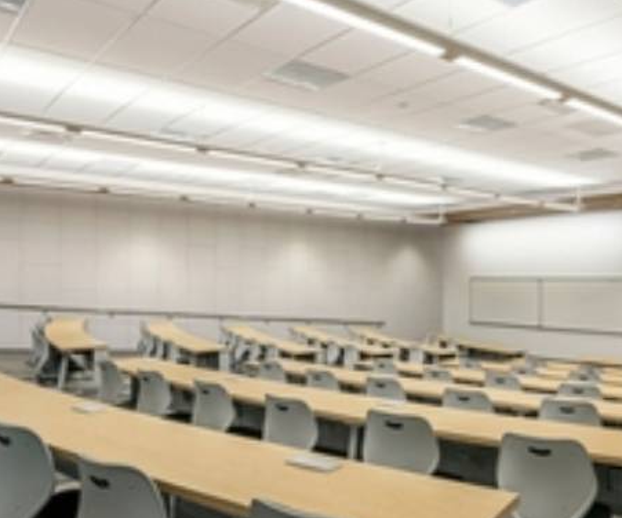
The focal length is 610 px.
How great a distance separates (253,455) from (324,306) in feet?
44.2

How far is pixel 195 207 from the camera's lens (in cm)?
1446

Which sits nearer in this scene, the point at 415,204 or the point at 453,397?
the point at 453,397

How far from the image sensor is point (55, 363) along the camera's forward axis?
8.22m

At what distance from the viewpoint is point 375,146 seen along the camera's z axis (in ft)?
29.0

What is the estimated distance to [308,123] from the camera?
7775 mm

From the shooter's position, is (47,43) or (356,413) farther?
(47,43)

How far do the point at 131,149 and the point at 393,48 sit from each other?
5.42m

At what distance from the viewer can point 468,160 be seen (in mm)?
9337

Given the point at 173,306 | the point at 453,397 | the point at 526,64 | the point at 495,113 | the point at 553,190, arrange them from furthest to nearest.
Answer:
the point at 173,306
the point at 553,190
the point at 495,113
the point at 526,64
the point at 453,397

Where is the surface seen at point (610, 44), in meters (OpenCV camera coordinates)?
(2.45, -1.76, 4.77)

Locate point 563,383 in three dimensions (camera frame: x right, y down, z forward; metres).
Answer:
(2.41, 1.19, 5.51)

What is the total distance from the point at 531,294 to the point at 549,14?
10283mm

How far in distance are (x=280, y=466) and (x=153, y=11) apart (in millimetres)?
3744

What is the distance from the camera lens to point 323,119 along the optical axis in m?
7.52

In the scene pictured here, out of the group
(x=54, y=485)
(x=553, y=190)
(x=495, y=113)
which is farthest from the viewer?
(x=553, y=190)

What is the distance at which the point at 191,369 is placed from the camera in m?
5.57

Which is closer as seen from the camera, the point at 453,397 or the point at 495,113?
the point at 453,397

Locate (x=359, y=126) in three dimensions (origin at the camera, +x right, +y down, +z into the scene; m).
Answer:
(0.63, -1.67, 7.73)

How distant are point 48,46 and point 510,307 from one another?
11.5 m

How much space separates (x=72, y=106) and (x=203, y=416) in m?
4.79

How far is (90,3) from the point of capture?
4732mm

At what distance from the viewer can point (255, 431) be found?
15.4 ft
